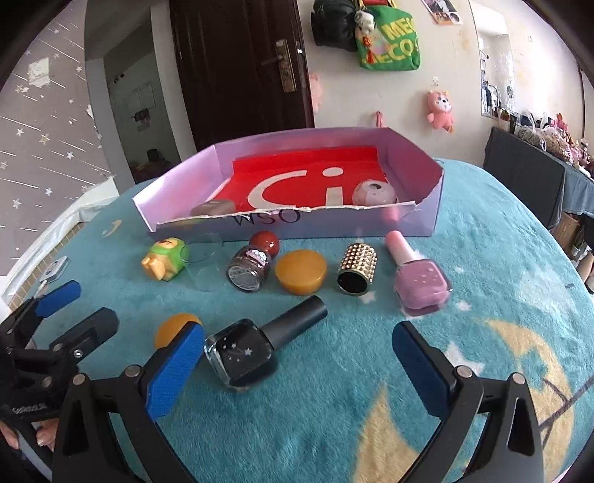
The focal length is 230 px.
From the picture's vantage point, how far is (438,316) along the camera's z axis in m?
0.126

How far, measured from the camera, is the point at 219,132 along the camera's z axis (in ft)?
3.524

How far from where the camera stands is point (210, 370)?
0.121 meters

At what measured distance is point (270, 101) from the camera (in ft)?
2.755

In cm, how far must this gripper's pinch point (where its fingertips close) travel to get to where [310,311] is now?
0.9

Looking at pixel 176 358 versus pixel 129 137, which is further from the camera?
pixel 129 137

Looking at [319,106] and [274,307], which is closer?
[274,307]

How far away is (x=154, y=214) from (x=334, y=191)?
22.7 centimetres

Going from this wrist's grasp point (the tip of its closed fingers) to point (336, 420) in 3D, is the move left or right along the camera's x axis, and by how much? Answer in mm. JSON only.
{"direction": "right", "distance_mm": 18}

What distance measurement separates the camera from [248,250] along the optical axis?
0.542 feet

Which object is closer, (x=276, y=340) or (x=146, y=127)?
(x=276, y=340)

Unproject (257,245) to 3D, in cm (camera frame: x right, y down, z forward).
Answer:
(-3.2, -1.0, 17.7)

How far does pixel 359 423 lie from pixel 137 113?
4.946 m

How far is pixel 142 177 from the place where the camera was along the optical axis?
3.340 metres

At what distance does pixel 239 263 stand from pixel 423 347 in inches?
4.97

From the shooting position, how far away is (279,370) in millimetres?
118

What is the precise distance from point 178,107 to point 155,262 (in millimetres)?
1505

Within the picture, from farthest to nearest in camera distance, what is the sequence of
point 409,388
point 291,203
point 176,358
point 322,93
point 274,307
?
point 322,93 → point 291,203 → point 274,307 → point 409,388 → point 176,358

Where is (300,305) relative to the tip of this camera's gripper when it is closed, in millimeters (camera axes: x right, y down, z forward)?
(1, -8, 7)

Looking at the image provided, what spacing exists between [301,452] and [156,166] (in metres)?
4.429

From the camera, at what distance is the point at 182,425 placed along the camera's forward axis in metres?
0.092

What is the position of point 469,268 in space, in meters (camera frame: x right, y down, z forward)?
(0.144, 0.008, 0.150)

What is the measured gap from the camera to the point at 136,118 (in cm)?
289.1

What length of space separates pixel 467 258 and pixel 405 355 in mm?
131

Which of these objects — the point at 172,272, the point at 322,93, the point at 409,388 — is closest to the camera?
the point at 409,388

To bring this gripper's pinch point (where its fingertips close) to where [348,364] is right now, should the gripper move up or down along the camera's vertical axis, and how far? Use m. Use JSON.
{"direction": "down", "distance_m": 0.023}

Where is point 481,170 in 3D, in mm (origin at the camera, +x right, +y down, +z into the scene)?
(369, -175, 320)
